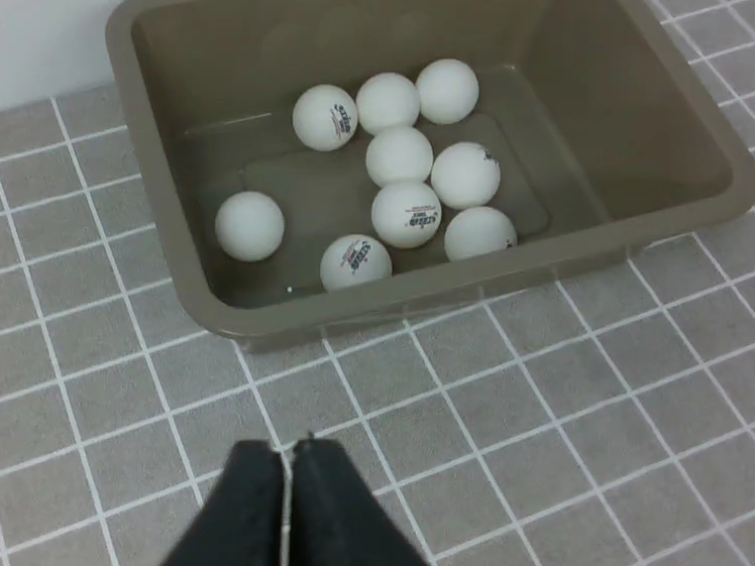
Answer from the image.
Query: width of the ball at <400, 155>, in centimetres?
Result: The real-world width of the ball at <400, 155> is close to 3.9 cm.
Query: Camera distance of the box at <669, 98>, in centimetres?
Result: Measured from the camera, the box at <669, 98> is 51.1 cm away.
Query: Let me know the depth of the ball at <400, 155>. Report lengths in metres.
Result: The ball at <400, 155> appears at a camera distance of 0.539 m.
